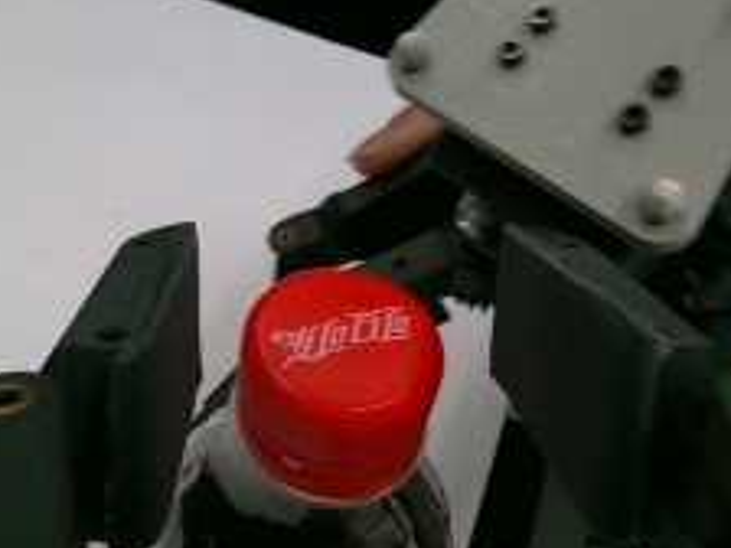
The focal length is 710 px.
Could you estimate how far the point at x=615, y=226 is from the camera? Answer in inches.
4.0 in.

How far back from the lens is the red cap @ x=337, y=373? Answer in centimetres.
10.1 cm.

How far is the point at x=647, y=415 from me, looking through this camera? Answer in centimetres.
7.9 cm.

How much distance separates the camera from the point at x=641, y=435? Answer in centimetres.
8.0 cm.

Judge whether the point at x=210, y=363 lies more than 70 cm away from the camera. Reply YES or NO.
NO.

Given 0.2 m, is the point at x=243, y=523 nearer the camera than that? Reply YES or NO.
YES.

